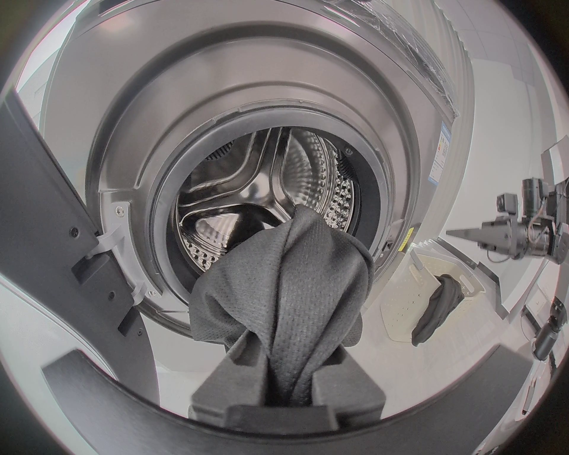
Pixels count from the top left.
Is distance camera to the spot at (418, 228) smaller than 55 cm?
yes
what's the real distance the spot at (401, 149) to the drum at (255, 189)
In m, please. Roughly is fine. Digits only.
0.35
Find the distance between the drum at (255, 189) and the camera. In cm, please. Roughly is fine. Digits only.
42
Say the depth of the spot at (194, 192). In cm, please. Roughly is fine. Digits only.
38
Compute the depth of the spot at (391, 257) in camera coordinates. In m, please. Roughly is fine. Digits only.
0.27
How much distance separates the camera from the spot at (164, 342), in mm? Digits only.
198
